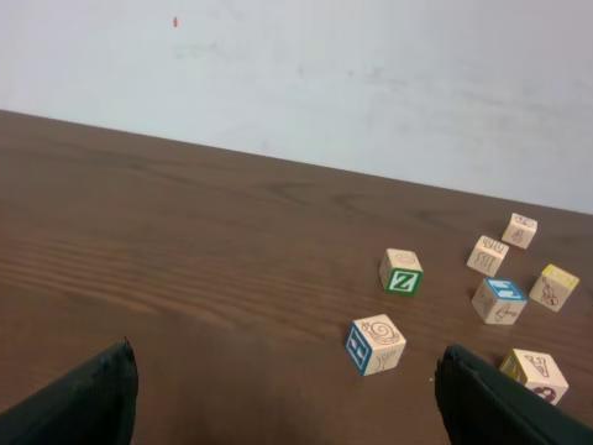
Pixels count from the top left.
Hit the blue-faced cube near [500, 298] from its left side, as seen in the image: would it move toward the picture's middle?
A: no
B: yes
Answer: A
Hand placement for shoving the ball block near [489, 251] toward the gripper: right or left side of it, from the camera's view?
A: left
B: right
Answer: B
